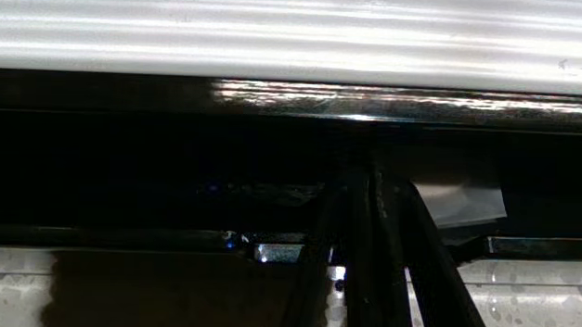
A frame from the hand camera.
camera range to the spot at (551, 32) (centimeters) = 10.7
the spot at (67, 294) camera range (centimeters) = 15.5
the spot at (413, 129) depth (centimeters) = 10.1
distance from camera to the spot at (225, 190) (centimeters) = 14.6
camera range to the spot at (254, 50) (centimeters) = 10.4
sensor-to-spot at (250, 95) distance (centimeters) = 10.0
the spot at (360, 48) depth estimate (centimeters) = 10.4
